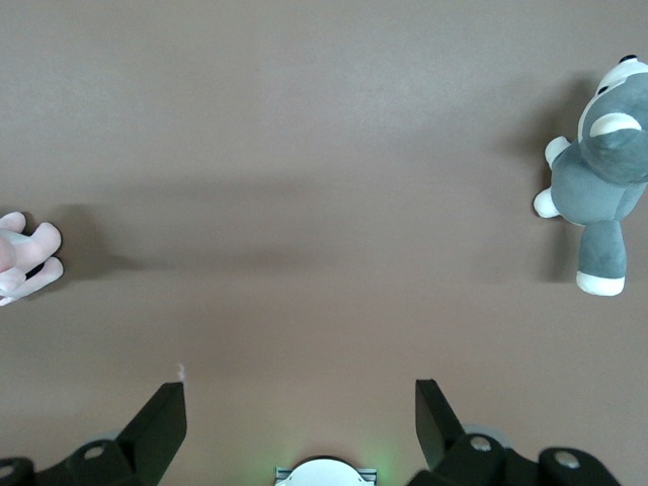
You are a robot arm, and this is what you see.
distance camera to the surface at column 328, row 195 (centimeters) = 56.8
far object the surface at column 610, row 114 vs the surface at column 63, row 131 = surface at column 63, row 131
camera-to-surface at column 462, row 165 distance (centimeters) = 55.1
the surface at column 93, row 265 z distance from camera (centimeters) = 60.8
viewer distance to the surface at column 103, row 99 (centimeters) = 54.0
